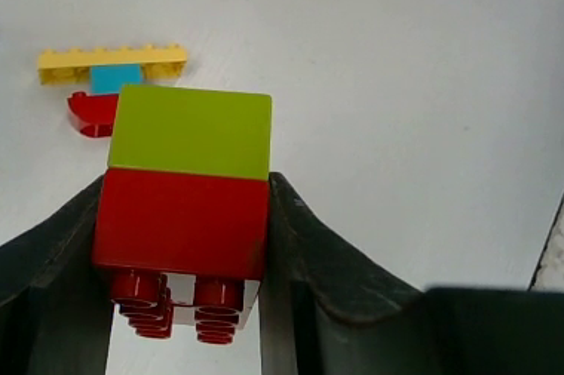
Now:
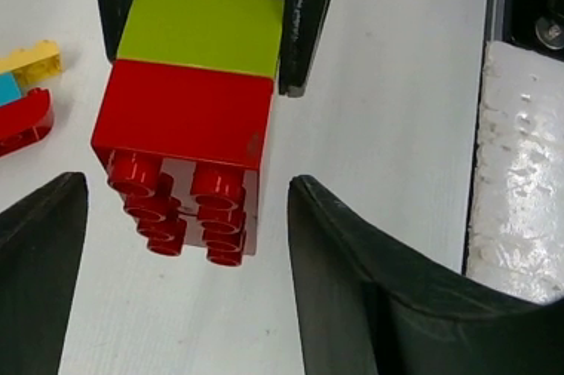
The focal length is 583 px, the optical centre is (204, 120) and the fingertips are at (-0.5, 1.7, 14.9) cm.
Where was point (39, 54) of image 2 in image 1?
[167, 56]
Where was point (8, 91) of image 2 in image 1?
[131, 81]
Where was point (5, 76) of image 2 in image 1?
[132, 66]
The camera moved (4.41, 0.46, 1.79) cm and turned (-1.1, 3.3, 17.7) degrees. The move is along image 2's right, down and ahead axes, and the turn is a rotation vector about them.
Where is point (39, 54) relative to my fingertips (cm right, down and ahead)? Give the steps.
Same point in image 1: (167, 56)
Lens distortion: small
Corrected for the turn = (167, 56) rotated by (1.1, -3.3, -17.7) degrees = (114, 64)
Shift in x = 114 - 39 = 75 px
Pixels from centre = 114 - 204 = -90 px
Depth = (focal length × move right - pixels from centre × move ahead) / shift = (583 × 4.41 - (-90) × 1.79) / 75 = (2571.03 - (-161.1)) / 75 = 2732.13 / 75 = 36.4 cm
Right of the camera = (x - centre x) × depth / focal length = (39 - 204) × 36.4 / 583 = -10.3 cm
Down from the camera = (y - centre y) × depth / focal length = (54 - 120) × 36.4 / 583 = -4.1 cm
From the fingertips = (right, down, depth) - fingertips = (-10.3, -4.1, 36.4) - (-0.5, 1.7, 14.9) = (-9.8, -5.8, 21.5) cm
Between the fingers? no
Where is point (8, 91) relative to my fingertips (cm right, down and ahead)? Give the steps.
Same point in image 1: (131, 81)
Lens distortion: small
Corrected for the turn = (131, 81) rotated by (1.1, -3.3, -17.7) degrees = (87, 99)
Shift in x = 87 - 8 = 79 px
Pixels from centre = 87 - 204 = -117 px
Depth = (focal length × move right - pixels from centre × move ahead) / shift = (583 × 4.41 - (-117) × 1.79) / 79 = (2571.03 - (-209.43)) / 79 = 2780.46 / 79 = 35.2 cm
Right of the camera ≈ -12.0 cm
Down from the camera ≈ -1.8 cm
From the fingertips = (right, down, depth) - fingertips = (-12.0, -1.8, 35.2) - (-0.5, 1.7, 14.9) = (-11.5, -3.5, 20.3) cm
Between the fingers? no
